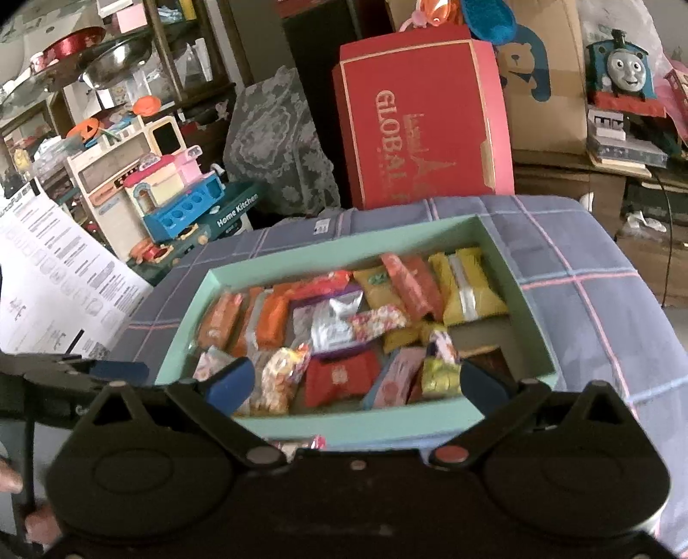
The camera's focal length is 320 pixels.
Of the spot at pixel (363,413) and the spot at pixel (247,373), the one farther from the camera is the spot at pixel (363,413).
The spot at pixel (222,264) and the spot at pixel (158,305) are 0.147 m apart.
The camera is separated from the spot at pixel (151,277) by 0.723 m.
